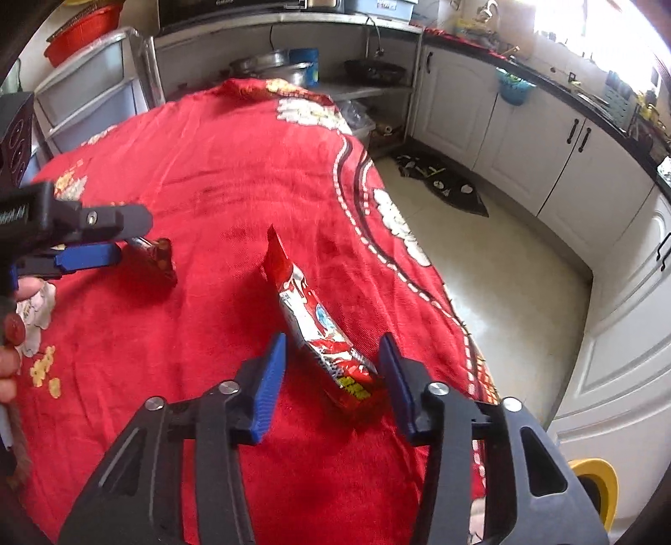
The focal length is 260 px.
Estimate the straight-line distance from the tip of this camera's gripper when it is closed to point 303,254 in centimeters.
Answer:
6.5

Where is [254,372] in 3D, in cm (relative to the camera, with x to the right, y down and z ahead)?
(-2.8, 3.5, 8.5)

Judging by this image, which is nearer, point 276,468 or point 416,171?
point 276,468

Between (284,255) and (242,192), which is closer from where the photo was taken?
(284,255)

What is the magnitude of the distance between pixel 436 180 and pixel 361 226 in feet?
3.937

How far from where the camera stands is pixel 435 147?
1.224 meters

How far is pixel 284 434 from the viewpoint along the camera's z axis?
10.2cm

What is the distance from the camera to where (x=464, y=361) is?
0.130 m

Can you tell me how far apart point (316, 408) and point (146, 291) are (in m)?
0.135

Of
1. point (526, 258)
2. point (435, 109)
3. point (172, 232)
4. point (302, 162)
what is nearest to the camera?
point (172, 232)

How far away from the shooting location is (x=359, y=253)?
0.165 m

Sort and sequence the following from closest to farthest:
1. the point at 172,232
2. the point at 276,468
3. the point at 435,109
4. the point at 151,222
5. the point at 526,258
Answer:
the point at 276,468
the point at 151,222
the point at 172,232
the point at 526,258
the point at 435,109

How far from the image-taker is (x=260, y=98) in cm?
33.1

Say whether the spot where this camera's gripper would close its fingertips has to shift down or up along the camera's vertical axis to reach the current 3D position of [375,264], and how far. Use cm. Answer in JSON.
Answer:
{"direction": "up", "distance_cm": 4.3}

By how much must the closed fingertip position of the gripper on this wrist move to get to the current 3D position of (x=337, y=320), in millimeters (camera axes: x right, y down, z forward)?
(1, -11, 12)

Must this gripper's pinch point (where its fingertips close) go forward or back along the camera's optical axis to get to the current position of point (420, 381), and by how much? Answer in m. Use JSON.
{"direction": "back", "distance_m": 0.048}

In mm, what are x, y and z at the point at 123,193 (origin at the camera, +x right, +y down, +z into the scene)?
(-233, -90, 204)

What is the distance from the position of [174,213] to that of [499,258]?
111.2 cm

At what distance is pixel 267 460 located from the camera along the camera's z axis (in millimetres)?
93

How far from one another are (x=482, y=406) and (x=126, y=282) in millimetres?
222

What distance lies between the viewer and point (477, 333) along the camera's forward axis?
0.740 m

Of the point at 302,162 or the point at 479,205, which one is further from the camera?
the point at 479,205

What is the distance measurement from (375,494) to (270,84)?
50.4 cm

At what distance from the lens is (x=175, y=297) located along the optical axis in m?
0.140

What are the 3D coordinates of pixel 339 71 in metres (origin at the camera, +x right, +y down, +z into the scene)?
(0.031, -1.102, 1.069)

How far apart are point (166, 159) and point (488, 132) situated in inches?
50.10

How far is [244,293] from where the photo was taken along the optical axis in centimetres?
14.4
